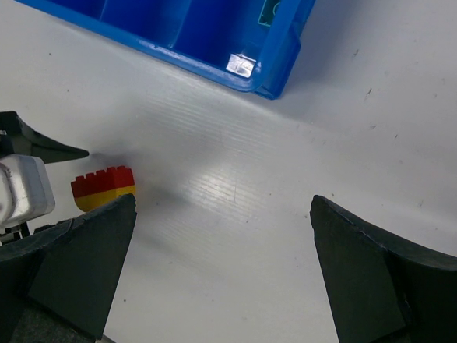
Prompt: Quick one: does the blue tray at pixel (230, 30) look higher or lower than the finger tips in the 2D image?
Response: Higher

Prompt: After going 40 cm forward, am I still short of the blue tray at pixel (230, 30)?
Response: No

